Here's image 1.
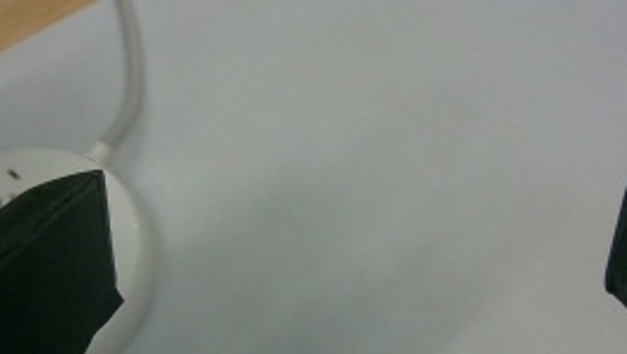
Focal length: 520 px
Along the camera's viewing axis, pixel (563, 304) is 239 mm out.
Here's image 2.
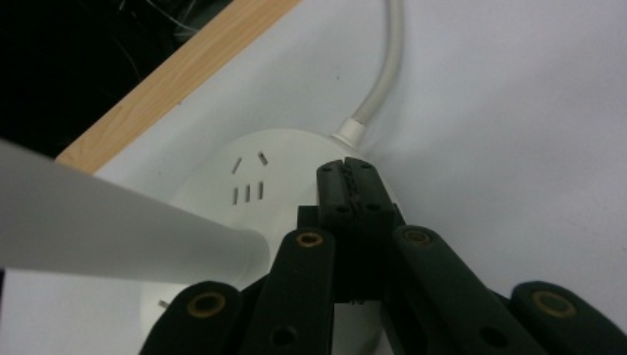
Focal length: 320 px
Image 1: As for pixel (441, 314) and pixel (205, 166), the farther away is pixel (205, 166).
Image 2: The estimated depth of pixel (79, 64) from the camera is 1143 mm.
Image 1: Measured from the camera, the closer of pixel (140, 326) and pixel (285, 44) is pixel (140, 326).
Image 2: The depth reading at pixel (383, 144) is 149 mm.
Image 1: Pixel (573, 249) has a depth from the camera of 253 mm.
